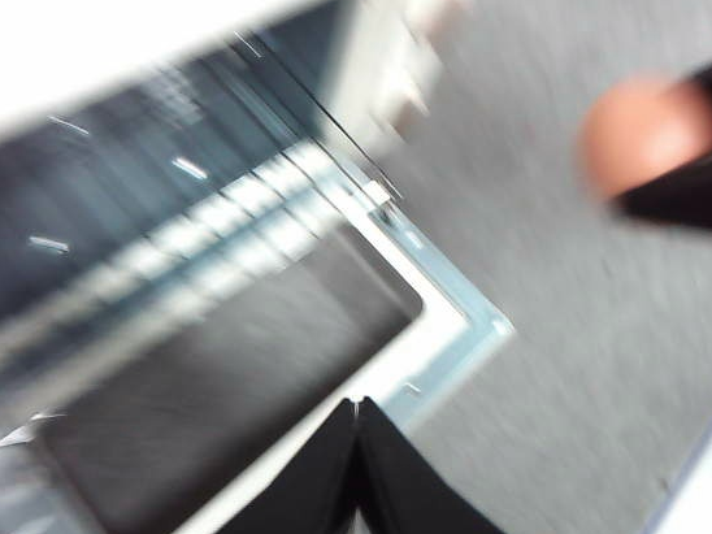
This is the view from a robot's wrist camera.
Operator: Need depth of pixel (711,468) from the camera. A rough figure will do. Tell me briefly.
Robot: 42 cm.
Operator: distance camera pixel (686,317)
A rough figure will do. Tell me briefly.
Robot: Maybe 47 cm.
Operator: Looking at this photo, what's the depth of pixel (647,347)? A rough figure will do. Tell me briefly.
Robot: That's 45 cm.
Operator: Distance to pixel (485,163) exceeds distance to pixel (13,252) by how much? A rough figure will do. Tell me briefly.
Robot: Pixel (485,163) sits 14 cm further back.
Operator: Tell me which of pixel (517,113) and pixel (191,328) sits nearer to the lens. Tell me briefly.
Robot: The closer one is pixel (191,328).
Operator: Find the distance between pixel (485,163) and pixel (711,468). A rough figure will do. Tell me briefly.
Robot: The distance is about 28 cm.
